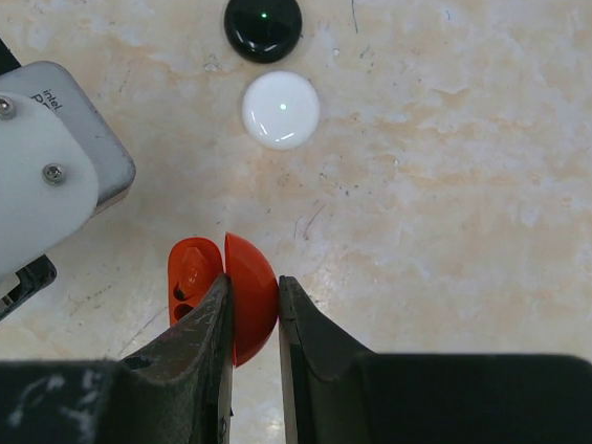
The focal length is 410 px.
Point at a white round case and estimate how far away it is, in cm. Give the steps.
Position in the image: (280, 111)
Edge pixels: (280, 70), (280, 149)
Apparent size = 149 - 70 = 79 px
True size ≈ 4.8 cm
Depth = focal length * true size / apparent size = 410 * 4.8 / 79 = 24.9 cm
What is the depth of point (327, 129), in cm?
27.4
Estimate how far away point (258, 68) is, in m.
0.269
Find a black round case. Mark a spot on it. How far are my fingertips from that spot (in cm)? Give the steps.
Where the fingertips would meet: at (262, 282), depth ≈ 14.9 cm
Black round case: at (263, 21), depth ≈ 24.8 cm
Ahead = object depth - fingertip depth = 24.8 - 14.9 = 9.9 cm
Right of the fingertips ≈ -0.2 cm
Down from the fingertips ≈ -14.5 cm
Total distance = sqrt(ahead^2 + right^2 + down^2) = sqrt(9.9^2 + (-0.2)^2 + (-14.5)^2) = 17.6 cm
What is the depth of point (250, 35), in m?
0.250
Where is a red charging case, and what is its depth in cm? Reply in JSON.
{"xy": [242, 302], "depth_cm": 13.4}
